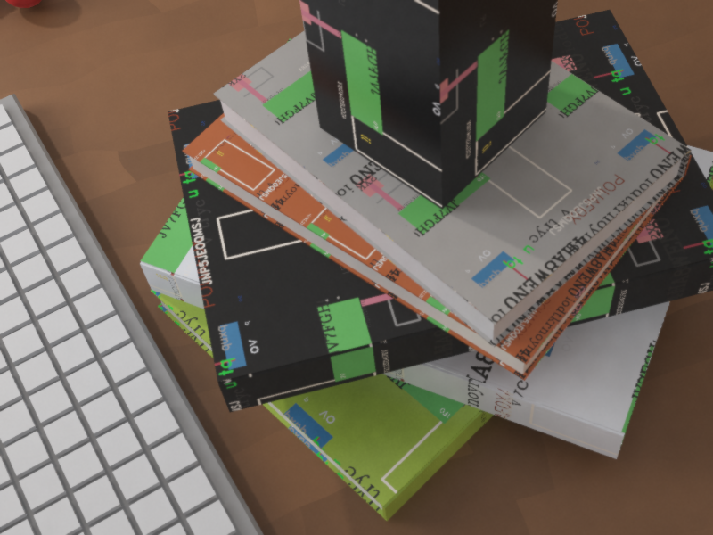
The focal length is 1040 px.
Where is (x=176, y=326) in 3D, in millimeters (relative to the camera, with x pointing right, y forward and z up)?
(-91, 526, -30)

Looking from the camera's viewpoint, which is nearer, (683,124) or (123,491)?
(123,491)

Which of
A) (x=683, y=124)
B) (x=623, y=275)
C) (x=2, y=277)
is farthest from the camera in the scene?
(x=683, y=124)

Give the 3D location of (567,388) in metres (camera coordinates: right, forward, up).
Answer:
(0.090, 0.445, -0.052)

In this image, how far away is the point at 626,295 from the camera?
1.480 ft

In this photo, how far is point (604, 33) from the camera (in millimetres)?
525

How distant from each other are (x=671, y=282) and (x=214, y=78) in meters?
0.305

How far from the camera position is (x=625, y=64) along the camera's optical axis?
1.679 feet

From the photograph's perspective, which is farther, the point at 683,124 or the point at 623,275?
the point at 683,124

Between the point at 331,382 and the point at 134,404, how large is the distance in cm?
9.9

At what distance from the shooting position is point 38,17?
0.666m

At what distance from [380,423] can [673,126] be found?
7.69 inches

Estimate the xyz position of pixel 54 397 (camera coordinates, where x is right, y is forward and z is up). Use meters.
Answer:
(-0.142, 0.489, -0.061)

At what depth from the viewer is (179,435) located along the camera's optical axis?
47.2 cm

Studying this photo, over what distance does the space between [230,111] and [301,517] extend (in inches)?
7.38

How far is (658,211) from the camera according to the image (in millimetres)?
460

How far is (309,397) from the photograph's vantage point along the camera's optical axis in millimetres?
479

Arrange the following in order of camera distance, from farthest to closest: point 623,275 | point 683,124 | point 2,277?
point 683,124 > point 2,277 > point 623,275

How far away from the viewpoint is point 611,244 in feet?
1.426

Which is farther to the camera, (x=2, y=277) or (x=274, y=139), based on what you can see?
(x=2, y=277)

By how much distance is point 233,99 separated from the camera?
1.553ft

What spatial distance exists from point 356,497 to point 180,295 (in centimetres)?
13.2

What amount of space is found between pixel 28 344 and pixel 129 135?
152mm
